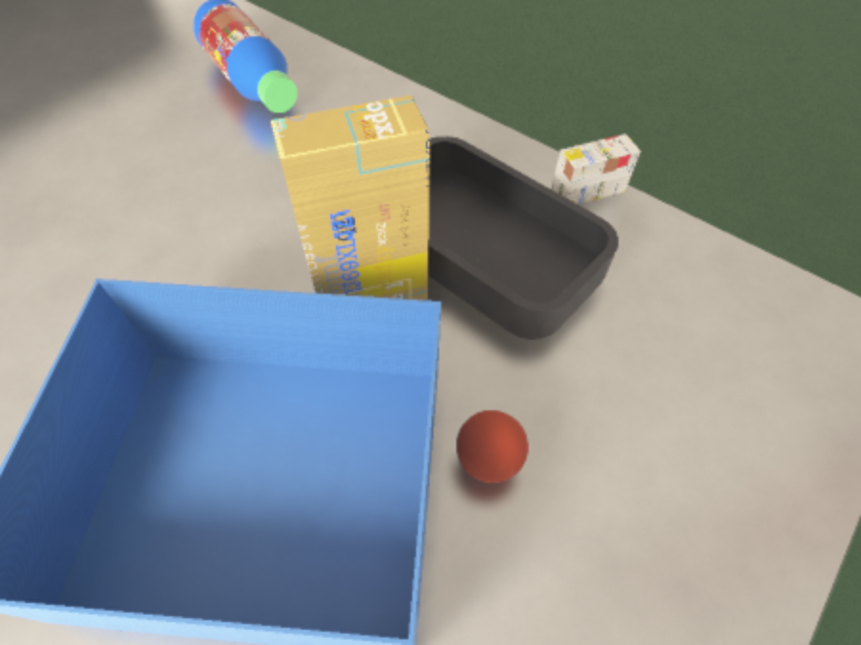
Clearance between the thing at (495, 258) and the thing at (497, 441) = 7.0 centimeters
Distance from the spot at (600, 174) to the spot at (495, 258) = 10.5 centimeters
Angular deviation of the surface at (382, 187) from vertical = 0 degrees
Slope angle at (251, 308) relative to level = 90 degrees
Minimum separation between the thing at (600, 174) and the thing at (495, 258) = 2.1 centimeters
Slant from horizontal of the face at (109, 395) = 90 degrees
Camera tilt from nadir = 35 degrees
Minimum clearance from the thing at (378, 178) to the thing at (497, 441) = 10.2 centimeters
